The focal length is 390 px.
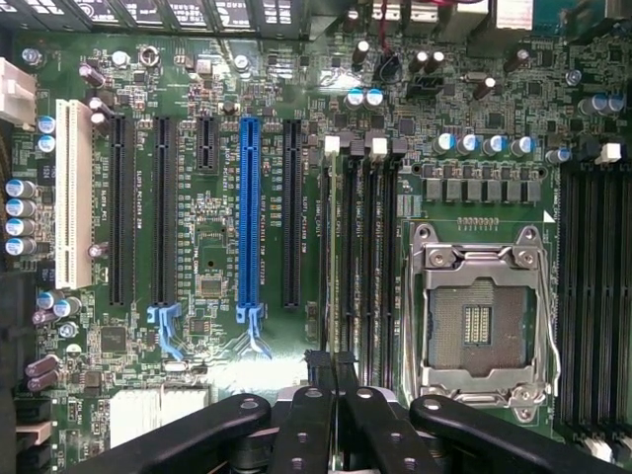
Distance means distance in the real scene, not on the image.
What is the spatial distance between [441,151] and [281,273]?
100 mm

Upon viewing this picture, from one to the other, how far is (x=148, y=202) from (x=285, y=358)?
10.3 cm

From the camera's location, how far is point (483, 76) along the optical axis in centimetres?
19.6

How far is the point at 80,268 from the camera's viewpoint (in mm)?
179

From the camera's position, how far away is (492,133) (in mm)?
199

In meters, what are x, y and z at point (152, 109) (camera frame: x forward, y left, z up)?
(0.189, 0.080, 0.065)

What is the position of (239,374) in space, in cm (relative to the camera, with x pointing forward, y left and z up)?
(19.4, 3.8, -6.7)

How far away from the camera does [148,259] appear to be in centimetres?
19.0

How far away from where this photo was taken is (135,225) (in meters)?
0.189

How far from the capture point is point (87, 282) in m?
0.184

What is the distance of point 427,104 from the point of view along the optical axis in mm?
197

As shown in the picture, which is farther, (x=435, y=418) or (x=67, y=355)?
(x=67, y=355)

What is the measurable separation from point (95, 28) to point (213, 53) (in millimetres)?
57

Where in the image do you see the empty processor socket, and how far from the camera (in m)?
(480, 321), 0.198 m

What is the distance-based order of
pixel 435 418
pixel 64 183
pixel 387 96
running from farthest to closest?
pixel 387 96
pixel 64 183
pixel 435 418

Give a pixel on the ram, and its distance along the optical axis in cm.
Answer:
(334,246), 19.1 cm

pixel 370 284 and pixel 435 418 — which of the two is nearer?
pixel 435 418

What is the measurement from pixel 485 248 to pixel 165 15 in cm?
18.9

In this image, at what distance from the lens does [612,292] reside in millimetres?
202
